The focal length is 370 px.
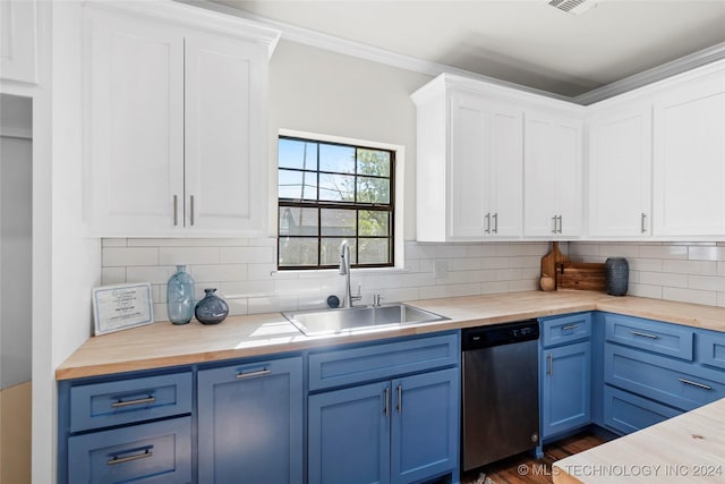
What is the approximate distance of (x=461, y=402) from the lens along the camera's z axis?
208 cm

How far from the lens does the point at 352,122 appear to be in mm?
2520

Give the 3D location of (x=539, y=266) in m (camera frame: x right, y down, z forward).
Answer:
(1.56, 0.22, 3.28)

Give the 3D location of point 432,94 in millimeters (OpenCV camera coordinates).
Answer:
(473, -999, 2533)

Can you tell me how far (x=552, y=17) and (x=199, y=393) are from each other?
2702 mm

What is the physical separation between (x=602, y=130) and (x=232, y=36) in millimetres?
2688

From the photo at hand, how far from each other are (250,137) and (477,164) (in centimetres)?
150

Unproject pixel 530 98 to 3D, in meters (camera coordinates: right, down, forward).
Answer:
(1.21, -1.03, 2.68)

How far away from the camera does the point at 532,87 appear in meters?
3.23

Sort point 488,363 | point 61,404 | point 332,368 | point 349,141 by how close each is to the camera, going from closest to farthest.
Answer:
point 61,404 < point 332,368 < point 488,363 < point 349,141

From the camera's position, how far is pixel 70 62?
1481 mm

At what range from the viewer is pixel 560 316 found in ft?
7.93

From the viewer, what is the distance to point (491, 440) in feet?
7.11

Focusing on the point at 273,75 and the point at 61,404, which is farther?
the point at 273,75

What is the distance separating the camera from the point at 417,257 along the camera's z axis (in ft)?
9.02

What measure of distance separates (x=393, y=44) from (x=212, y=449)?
252 centimetres

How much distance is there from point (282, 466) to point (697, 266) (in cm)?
298

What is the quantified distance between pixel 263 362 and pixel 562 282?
266 centimetres

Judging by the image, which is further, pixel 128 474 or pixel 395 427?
pixel 395 427

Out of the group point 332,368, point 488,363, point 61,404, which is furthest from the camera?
point 488,363

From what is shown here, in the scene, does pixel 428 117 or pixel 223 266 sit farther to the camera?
pixel 428 117

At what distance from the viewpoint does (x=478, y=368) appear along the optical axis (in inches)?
83.2

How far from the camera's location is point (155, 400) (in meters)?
1.43
